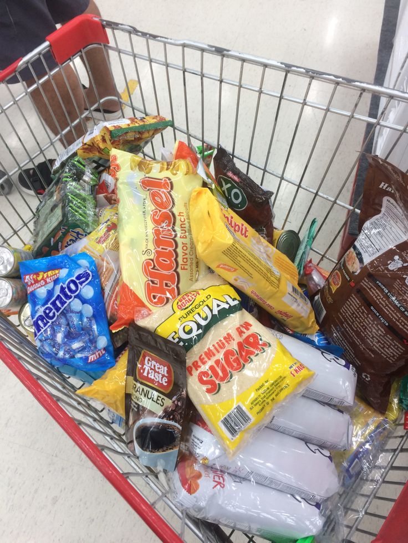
(1) Depth estimate for the assorted snack package seen at <153, 232>, please. Round it. Tell me briefly.
Solution: Roughly 0.80 m from the viewpoint.
(2) Depth estimate for the white plastic packet seen at <241, 502>, please. Round it. Tell me briefly.
Solution: Roughly 0.73 m from the viewpoint.
(3) Depth estimate for the brown coffee pack seen at <154, 398>, please. Round it. Tell me briefly.
Solution: Roughly 0.72 m from the viewpoint.
(4) Depth estimate for the blue mentos candy bag seen at <69, 311>, please. Round it. Tell me briefly.
Solution: Roughly 0.79 m from the viewpoint.
(5) Depth estimate for the yellow plastic wrapper seen at <229, 361>, please. Round it. Tell me briefly.
Solution: Roughly 0.73 m from the viewpoint.
(6) Depth estimate for the spot at pixel <295, 444>, please. Round it. Tell me briefly.
Solution: Roughly 0.76 m from the viewpoint.
(7) From where this photo was taken, how far away is the spot at pixel <235, 197>? Round it. Tell me briefly.
Solution: 0.89 m or so.
(8) How far away does the spot at pixel <392, 345> sit from the point where this was shot? Round it. Tell me briefly.
Solution: About 0.77 m.
